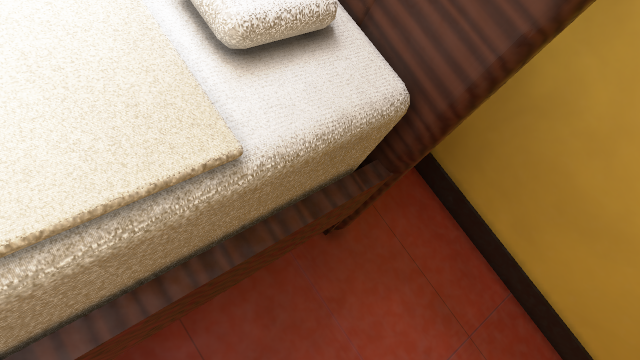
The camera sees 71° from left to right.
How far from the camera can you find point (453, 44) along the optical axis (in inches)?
38.35

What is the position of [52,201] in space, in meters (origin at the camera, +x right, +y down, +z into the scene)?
(-0.357, 0.029, 0.603)

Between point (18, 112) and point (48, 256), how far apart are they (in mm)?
212

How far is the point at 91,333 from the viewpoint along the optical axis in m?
0.82

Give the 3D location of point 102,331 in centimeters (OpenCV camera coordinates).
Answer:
(-39.8, 27.7, 82.6)

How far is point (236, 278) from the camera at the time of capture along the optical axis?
1154 mm

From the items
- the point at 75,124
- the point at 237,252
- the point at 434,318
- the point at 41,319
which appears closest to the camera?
the point at 75,124

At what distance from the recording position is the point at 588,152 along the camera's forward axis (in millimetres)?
1428

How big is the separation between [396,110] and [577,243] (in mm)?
977

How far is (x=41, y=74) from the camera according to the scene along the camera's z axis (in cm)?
68.3

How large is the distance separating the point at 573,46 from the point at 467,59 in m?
0.60

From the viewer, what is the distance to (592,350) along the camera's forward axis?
169.1 centimetres

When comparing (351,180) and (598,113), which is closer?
(351,180)

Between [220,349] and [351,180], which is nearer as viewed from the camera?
[351,180]

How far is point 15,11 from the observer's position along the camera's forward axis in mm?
718

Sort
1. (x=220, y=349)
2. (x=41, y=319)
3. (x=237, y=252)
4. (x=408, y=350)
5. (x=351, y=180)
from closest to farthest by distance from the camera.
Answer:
(x=41, y=319)
(x=237, y=252)
(x=351, y=180)
(x=220, y=349)
(x=408, y=350)

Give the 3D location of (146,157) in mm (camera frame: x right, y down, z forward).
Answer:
(-263, -34, 684)

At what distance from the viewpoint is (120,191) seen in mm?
644

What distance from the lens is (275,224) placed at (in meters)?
1.06

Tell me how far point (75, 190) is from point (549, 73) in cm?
137.5

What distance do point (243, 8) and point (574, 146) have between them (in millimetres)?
1162

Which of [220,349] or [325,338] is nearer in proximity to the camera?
[220,349]

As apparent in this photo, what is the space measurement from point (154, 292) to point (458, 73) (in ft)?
2.58
